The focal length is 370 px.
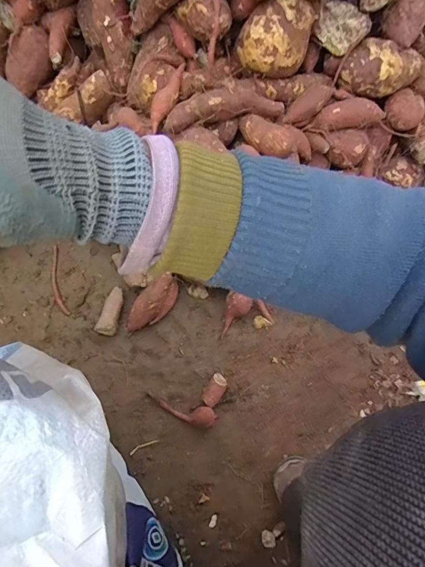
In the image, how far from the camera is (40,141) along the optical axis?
13.1cm

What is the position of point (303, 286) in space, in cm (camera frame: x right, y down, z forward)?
(4.9, 0.1, 20.3)

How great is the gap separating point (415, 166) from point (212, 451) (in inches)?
22.02

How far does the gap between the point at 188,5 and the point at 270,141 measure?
0.201 metres

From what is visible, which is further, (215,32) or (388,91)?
(388,91)

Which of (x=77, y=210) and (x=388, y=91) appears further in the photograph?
(x=388, y=91)

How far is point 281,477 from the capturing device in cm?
50.2

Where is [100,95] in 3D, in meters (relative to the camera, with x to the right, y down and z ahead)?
(-0.162, -0.272, 0.541)

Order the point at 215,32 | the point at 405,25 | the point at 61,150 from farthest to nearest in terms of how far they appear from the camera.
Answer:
the point at 405,25 > the point at 215,32 > the point at 61,150

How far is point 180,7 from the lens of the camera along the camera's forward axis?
49.8 cm

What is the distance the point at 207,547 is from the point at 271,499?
0.340 ft

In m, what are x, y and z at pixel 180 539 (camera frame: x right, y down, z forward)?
(-0.042, 0.337, 0.490)

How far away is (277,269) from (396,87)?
52.0cm

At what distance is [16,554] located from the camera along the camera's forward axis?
0.484ft

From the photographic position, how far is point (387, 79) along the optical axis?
544 millimetres

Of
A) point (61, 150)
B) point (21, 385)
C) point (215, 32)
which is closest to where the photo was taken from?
point (61, 150)

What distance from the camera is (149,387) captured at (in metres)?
0.571

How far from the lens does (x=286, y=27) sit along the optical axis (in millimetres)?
479

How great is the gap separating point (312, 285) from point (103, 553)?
0.160 meters

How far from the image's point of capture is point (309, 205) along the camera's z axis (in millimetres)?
186

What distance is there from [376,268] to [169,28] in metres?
0.519

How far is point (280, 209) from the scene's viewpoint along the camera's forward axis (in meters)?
0.181
